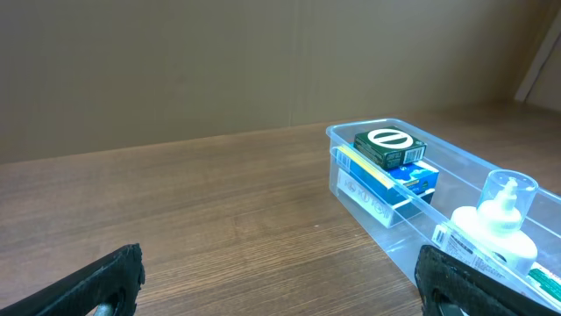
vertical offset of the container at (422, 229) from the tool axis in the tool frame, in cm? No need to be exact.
10 down
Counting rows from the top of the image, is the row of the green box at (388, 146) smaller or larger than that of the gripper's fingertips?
smaller
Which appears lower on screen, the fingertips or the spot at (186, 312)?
the spot at (186, 312)
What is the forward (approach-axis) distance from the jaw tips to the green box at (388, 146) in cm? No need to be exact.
25
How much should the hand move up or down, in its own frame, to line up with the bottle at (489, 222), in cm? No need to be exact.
7 down
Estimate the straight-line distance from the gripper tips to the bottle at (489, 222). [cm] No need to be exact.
21
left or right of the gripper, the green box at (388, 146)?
right
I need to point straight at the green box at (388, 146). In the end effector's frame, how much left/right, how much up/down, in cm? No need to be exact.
13 right, then 7 down
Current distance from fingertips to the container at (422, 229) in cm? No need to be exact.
21
